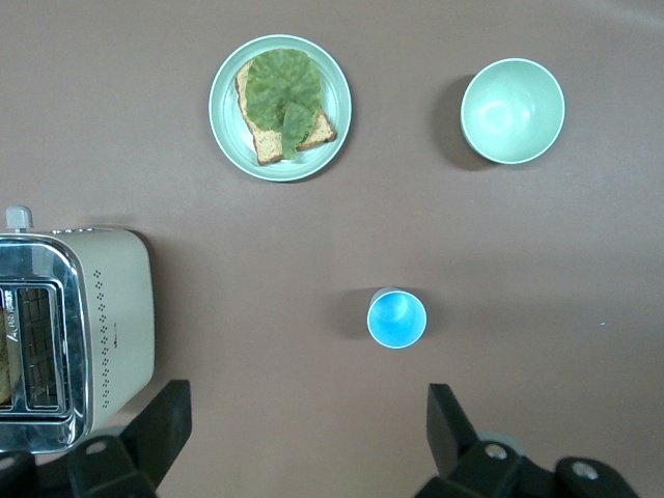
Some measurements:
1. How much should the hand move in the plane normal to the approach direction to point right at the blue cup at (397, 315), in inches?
right by 4.0 inches / down by 2.6 inches
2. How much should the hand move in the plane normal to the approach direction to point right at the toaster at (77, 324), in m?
left by 0.275 metres / down by 0.040 metres
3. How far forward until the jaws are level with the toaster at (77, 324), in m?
about 0.273 metres
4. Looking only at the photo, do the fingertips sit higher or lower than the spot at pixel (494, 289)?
lower
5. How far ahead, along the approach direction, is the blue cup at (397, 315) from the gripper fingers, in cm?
about 42.5 centimetres
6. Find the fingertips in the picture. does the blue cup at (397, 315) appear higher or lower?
higher
